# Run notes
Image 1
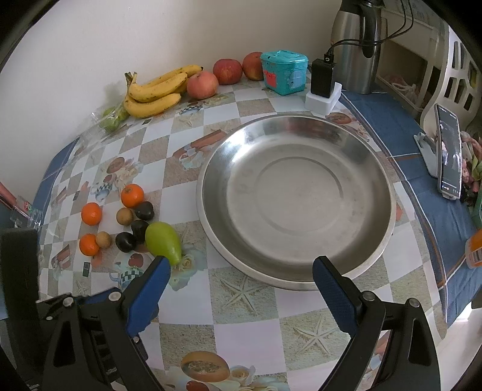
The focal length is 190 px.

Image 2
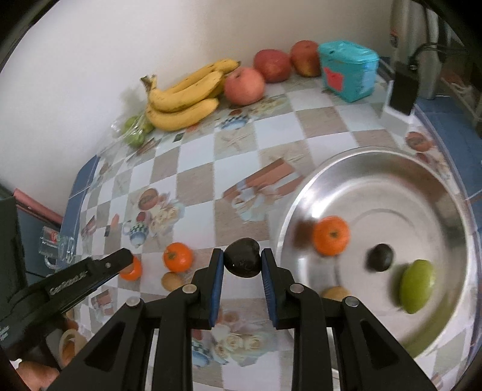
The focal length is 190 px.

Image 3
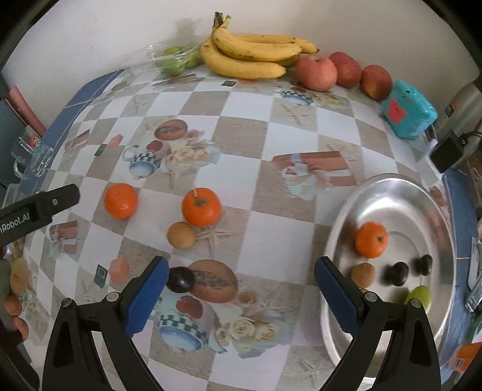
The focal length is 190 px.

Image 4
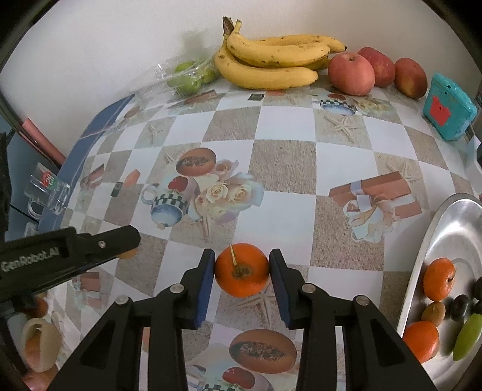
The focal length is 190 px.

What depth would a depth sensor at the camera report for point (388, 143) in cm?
It's 15.0 cm away.
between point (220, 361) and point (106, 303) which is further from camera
Probably point (106, 303).
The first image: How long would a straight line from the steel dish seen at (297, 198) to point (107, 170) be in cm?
I get 36.3 cm.
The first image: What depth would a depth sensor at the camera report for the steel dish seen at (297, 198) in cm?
It's roughly 21.2 cm from the lens.
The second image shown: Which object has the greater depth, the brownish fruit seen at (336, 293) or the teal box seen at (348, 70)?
The teal box, I'd say.
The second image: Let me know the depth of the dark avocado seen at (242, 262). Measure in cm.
Roughly 11.3 cm.
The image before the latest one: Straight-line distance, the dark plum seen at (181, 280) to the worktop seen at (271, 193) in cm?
Somewhere around 12.0 cm.
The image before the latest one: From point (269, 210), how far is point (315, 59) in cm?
26.2 cm
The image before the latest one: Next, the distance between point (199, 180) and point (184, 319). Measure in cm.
Just about 14.5 cm.
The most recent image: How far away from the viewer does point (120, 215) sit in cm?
The depth is 20.2 cm.
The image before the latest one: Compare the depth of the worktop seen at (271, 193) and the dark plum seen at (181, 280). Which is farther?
The worktop is more distant.
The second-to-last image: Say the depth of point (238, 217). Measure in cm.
It's 18.0 cm away.
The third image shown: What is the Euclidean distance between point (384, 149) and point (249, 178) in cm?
They're about 21.2 cm apart.
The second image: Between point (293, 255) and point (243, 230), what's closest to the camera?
Point (293, 255) is closer.
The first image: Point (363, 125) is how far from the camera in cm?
That's 25.6 cm.
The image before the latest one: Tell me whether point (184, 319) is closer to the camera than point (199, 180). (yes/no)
yes
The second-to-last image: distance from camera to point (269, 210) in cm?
It's about 18.0 cm away.
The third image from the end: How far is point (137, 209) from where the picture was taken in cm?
The depth is 29.1 cm.
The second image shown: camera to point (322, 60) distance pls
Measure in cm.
I'd estimate 19.6 cm.
